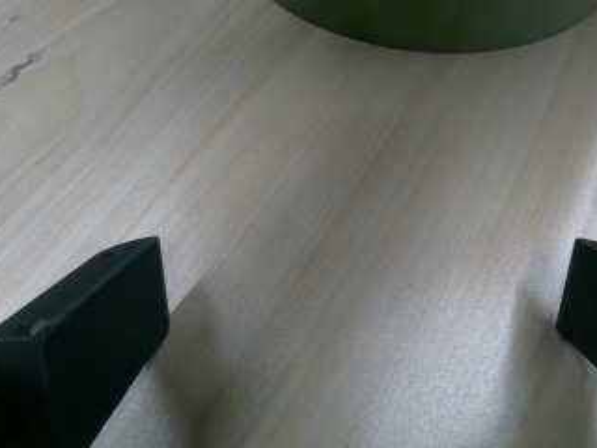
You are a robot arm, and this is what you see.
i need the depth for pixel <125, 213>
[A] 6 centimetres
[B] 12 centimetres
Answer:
B
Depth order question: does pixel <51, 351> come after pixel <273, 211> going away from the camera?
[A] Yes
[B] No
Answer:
B
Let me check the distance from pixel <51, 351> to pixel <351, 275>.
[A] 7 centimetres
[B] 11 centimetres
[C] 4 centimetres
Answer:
A
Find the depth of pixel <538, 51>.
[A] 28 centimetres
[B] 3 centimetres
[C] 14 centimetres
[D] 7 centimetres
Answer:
C
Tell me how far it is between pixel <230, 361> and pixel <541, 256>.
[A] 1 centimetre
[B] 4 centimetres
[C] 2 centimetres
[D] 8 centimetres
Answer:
D
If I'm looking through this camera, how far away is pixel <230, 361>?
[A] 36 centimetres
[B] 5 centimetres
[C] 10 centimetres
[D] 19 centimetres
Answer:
C
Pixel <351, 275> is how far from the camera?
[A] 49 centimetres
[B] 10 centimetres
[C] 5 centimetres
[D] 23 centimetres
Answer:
B
